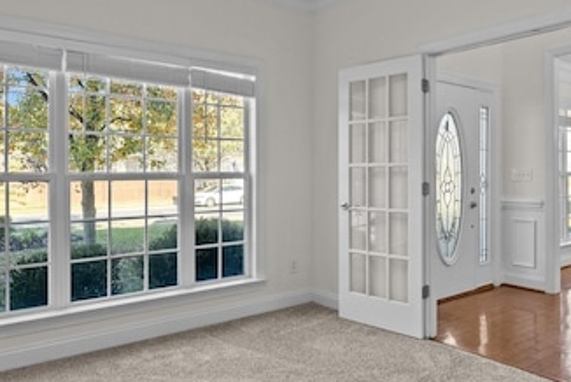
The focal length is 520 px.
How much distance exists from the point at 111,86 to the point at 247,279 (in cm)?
197

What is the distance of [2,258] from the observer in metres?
3.51

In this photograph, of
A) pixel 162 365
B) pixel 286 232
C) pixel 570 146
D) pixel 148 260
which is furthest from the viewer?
pixel 570 146

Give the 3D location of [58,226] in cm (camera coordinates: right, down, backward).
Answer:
(-156, 24, -367)

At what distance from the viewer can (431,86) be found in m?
3.98

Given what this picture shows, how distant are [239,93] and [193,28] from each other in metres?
0.65

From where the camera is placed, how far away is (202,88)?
4271 mm

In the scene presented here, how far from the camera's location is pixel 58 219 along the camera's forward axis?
3.67 metres

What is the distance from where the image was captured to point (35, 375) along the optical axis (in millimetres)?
3357

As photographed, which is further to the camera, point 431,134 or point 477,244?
point 477,244

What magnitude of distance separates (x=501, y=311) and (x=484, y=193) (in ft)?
4.43

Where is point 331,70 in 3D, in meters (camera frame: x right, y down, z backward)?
(0.44, -1.12, -4.81)

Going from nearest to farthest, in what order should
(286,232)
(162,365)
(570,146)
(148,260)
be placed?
(162,365)
(148,260)
(286,232)
(570,146)

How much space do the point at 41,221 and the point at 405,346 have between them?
2.70 metres

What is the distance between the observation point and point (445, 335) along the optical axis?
4025 mm

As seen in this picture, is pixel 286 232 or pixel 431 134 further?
pixel 286 232

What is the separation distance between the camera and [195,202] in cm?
436

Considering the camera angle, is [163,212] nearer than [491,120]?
Yes

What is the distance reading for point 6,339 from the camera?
3.46 meters

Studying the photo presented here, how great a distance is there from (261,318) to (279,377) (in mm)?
1307

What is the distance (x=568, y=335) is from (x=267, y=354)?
2.33 metres

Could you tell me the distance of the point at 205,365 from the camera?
347cm

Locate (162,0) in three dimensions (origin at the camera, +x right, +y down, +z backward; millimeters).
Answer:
(-955, -1485, -4064)
